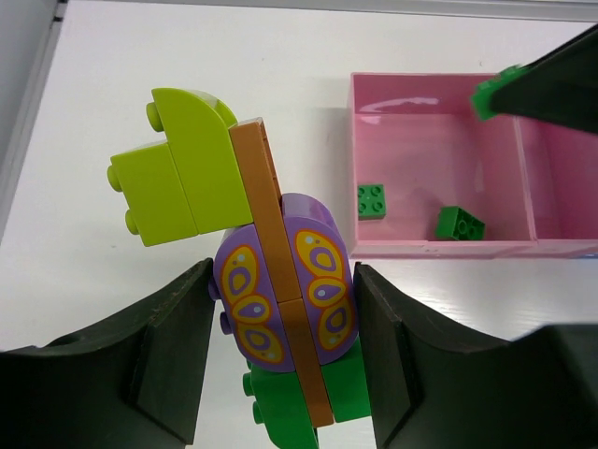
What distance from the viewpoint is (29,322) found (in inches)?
14.13

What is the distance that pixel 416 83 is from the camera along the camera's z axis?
356mm

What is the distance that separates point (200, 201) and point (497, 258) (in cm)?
34.3

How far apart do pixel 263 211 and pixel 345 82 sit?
351 millimetres

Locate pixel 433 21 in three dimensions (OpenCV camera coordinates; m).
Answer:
(0.161, -0.250, 0.448)

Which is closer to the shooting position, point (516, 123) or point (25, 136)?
point (516, 123)

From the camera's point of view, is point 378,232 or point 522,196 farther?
point 378,232

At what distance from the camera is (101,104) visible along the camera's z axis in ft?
1.389

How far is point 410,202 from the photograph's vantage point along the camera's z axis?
0.383 m

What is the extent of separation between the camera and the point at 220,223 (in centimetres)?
12.2

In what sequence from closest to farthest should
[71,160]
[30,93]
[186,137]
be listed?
[186,137] → [71,160] → [30,93]

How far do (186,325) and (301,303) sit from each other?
1.67 inches

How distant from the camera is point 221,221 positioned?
12.2cm

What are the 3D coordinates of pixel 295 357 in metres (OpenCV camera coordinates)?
(-0.003, 0.051, 0.139)

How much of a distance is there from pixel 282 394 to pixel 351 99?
0.282m

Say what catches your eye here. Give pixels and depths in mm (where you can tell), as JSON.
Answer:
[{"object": "wide pink tray", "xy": [434, 251]}, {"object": "yellow-green brick", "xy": [180, 166], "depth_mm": 116}]

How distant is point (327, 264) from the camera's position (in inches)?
5.03

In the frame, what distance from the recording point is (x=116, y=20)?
45.5 cm
